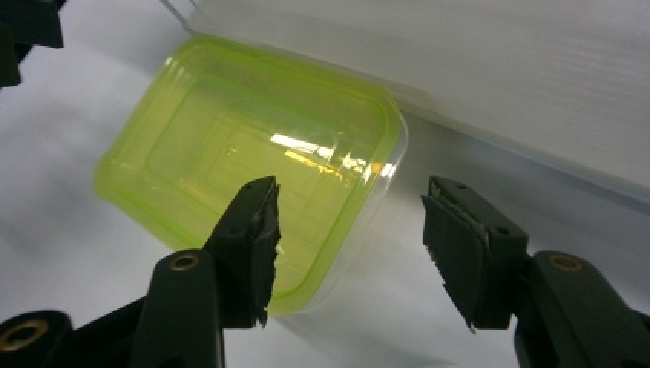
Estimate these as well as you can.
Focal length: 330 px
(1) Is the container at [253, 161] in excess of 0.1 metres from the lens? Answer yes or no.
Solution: Yes
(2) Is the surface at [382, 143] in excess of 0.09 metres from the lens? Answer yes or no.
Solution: Yes
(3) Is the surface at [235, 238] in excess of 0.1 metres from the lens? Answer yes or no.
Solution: No
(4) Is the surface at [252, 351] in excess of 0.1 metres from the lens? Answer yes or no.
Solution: Yes
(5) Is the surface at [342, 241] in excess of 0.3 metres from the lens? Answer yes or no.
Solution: No
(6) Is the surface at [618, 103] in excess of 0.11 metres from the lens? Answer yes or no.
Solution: Yes
